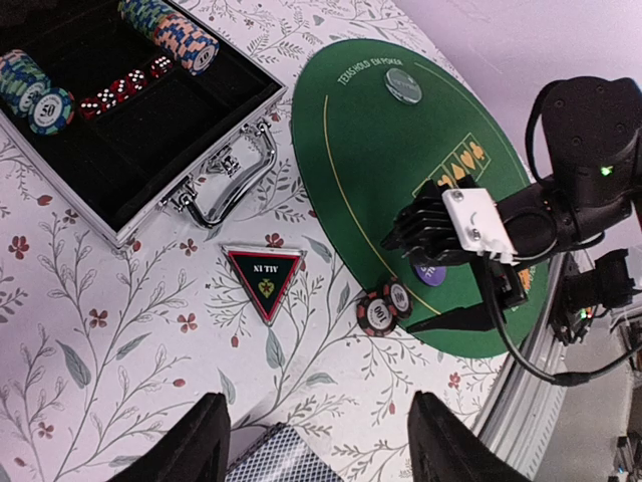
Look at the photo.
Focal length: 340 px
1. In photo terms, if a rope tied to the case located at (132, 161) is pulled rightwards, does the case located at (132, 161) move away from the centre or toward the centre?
toward the centre
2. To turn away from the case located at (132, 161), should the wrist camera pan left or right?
right
